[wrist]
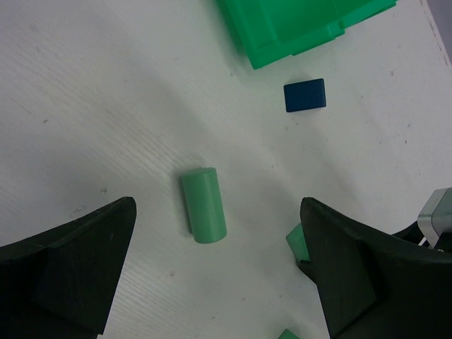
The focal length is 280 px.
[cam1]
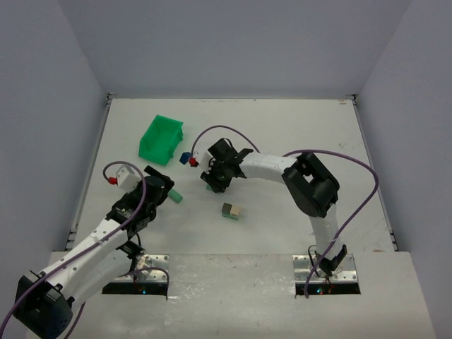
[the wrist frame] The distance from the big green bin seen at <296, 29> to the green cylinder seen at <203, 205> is 161 millimeters.
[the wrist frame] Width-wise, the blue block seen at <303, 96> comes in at 28 millimeters.
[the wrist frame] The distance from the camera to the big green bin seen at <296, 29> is 222 millimeters.
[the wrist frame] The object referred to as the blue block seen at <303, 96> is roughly 41 millimeters long.
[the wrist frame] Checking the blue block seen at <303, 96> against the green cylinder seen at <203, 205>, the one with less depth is the green cylinder.
